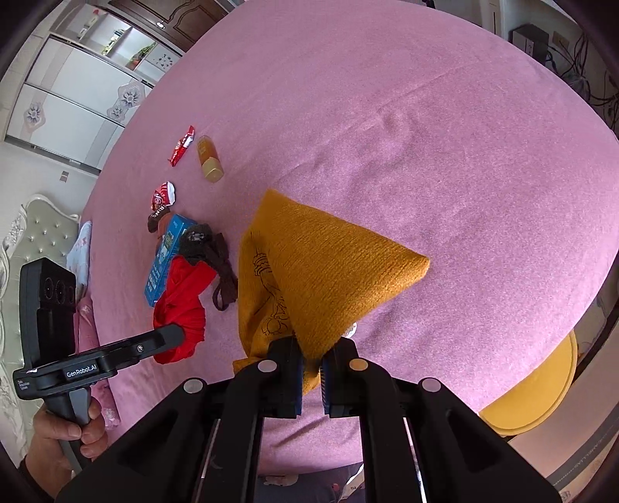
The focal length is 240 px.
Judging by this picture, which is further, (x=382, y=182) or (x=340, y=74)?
(x=340, y=74)

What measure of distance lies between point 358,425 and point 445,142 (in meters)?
0.32

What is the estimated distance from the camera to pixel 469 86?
0.645ft

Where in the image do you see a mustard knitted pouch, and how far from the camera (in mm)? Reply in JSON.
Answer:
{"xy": [329, 271], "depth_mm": 92}

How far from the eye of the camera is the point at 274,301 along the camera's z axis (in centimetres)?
12.3

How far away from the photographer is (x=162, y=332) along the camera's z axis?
0.16 meters

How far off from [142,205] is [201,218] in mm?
352

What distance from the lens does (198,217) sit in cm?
40.0

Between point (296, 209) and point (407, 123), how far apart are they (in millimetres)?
221

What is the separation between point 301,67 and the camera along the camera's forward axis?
0.34m

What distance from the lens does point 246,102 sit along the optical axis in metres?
0.40

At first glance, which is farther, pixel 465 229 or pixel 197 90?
pixel 197 90

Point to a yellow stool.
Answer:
[541,387]

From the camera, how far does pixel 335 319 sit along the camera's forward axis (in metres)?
0.09

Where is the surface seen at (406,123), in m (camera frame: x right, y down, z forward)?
(0.121, -0.168, 0.240)

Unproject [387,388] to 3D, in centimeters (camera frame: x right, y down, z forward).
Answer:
(2.6, 4.2, 6.7)

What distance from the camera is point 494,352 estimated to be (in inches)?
6.35

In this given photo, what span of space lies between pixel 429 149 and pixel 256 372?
0.27 metres

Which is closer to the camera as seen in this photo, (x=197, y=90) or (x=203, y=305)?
(x=203, y=305)
